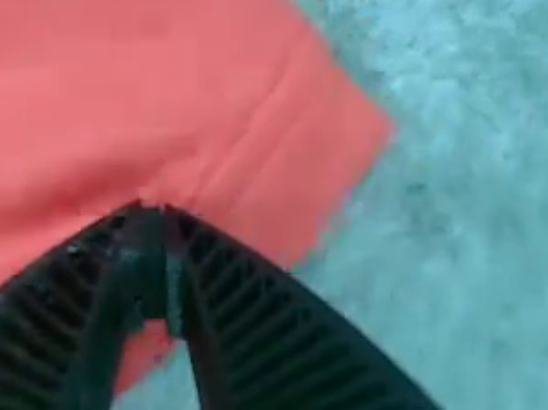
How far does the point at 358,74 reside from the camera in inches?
5.78

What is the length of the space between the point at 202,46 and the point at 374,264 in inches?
2.17

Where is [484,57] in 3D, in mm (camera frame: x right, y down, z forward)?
(38, -27, 152)

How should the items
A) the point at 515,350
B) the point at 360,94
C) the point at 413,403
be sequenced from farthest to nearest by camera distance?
the point at 515,350
the point at 360,94
the point at 413,403

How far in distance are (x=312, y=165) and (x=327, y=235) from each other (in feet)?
0.057

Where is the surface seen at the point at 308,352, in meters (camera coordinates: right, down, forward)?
(0.004, 0.017, 0.102)

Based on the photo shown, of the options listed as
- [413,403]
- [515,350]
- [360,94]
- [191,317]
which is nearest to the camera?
[413,403]

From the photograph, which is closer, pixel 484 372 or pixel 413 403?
pixel 413 403

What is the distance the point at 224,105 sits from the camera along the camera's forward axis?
13.5 centimetres

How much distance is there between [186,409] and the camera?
161 millimetres

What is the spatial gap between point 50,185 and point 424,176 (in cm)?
6.8

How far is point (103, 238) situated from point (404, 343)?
71 millimetres

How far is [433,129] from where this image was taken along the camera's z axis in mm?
154

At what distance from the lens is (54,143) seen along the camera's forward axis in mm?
130

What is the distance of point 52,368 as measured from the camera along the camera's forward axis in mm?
97

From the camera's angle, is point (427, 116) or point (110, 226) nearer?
point (110, 226)

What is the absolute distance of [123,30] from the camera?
0.130 m

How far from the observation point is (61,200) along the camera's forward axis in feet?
0.441

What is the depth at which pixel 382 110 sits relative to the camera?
5.91 inches

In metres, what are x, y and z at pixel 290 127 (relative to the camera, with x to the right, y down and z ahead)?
(0.003, -0.013, 0.140)

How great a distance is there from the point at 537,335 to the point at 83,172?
9.9 centimetres

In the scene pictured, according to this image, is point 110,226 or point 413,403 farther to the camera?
point 110,226

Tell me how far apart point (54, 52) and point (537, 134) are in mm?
91
